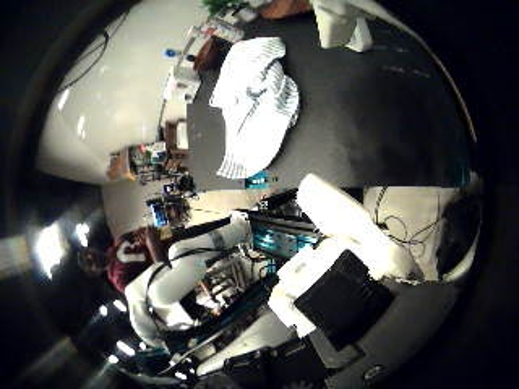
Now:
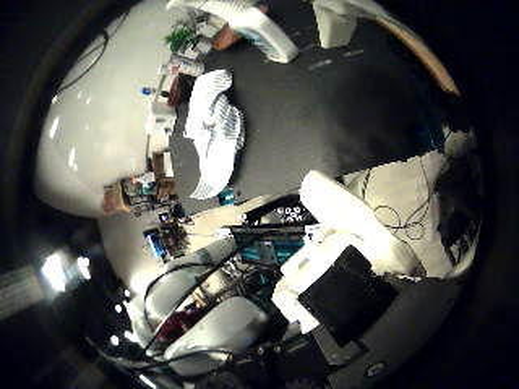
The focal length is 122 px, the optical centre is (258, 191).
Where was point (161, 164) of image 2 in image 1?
[174, 134]
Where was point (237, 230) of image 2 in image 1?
[255, 217]
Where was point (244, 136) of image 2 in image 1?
[298, 114]
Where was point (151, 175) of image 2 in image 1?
[162, 145]
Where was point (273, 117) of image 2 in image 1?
[338, 102]
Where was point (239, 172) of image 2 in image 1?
[282, 155]
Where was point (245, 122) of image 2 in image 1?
[301, 99]
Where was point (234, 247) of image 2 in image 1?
[248, 233]
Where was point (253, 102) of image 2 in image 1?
[314, 80]
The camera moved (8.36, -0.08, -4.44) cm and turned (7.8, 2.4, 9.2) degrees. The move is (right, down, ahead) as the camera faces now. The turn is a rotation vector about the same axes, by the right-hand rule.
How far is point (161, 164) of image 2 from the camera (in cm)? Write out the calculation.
Same point in image 1: (174, 134)
Lens distortion: too large to triangulate
Depth by eye: about 126.2 cm
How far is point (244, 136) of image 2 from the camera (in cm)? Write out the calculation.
Same point in image 1: (298, 114)
Lens distortion: too large to triangulate
Depth by eye: about 29.2 cm
